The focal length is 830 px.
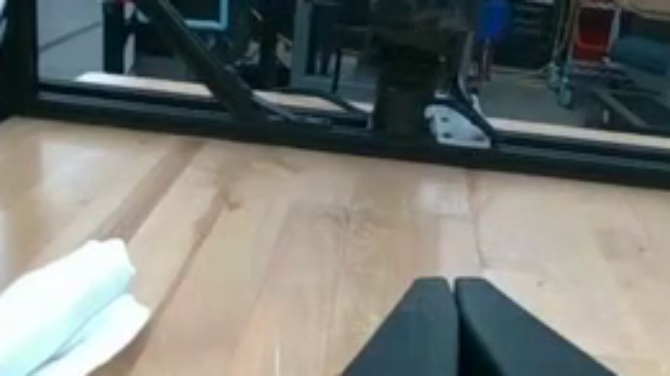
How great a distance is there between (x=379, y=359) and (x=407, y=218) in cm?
52.4

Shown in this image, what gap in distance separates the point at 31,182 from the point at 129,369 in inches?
9.83

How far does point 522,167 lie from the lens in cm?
71.6

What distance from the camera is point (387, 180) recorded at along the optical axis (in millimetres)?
673

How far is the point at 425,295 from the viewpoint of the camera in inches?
3.96

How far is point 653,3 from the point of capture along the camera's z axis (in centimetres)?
262.9

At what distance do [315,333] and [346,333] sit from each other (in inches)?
0.65

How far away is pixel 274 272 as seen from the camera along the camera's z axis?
1.664 ft

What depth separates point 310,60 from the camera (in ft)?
8.223

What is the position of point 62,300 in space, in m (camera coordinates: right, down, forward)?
(-0.127, 0.053, 0.397)

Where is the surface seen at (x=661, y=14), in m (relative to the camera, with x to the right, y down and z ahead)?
(1.060, -0.564, 2.630)

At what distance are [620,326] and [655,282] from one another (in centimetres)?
7.6

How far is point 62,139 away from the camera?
69.7 cm

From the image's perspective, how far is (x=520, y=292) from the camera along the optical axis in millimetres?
508

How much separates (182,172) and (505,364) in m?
0.581

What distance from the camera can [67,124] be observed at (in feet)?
2.406

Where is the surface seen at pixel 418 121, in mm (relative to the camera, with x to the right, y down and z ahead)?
(74, -59, 732)

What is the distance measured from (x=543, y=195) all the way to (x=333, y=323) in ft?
0.914
